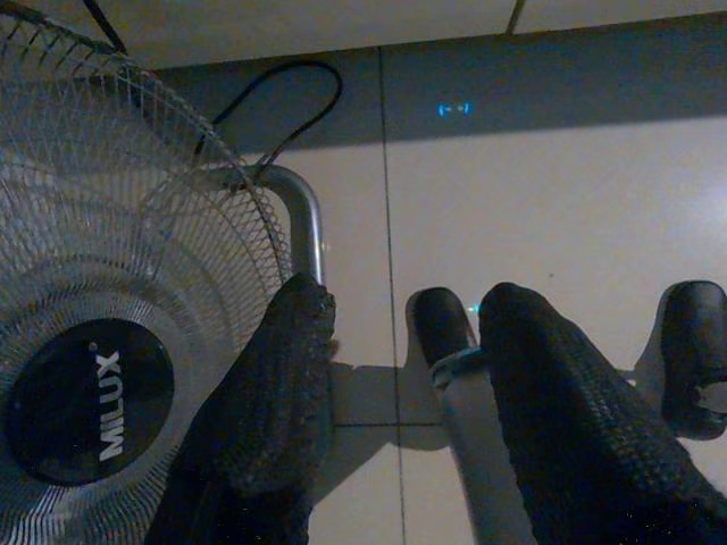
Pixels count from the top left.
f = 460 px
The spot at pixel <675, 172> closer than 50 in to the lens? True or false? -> True
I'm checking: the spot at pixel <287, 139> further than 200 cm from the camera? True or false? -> False
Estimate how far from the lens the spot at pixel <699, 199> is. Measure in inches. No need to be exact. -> Roughly 23 in
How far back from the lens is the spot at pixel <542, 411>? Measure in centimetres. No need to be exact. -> Roughly 7 cm
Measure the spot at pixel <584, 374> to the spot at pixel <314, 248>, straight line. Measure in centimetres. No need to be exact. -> Roughly 55 cm
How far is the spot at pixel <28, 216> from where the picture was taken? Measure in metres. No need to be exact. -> Roughly 0.29 m
